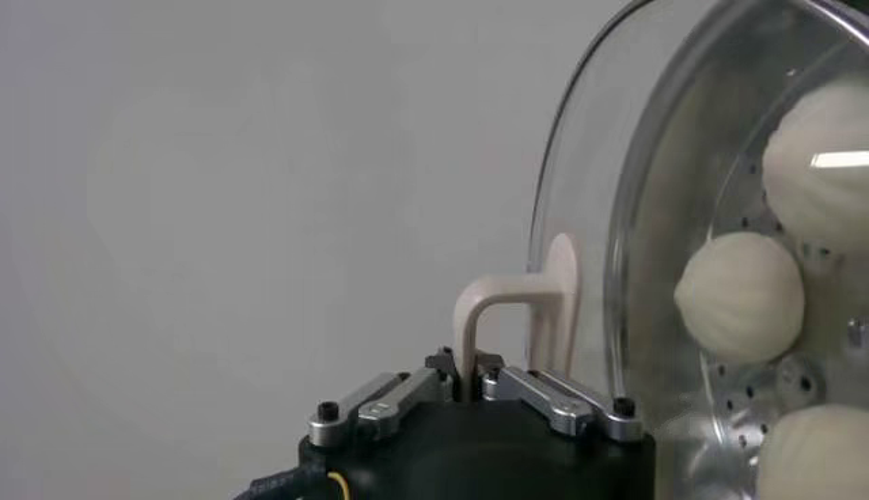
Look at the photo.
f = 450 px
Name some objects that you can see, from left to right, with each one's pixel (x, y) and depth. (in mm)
- white steamed bun: [740, 296], 244 mm
- white steamed bun: [816, 162], 183 mm
- white steamed bun: [819, 453], 186 mm

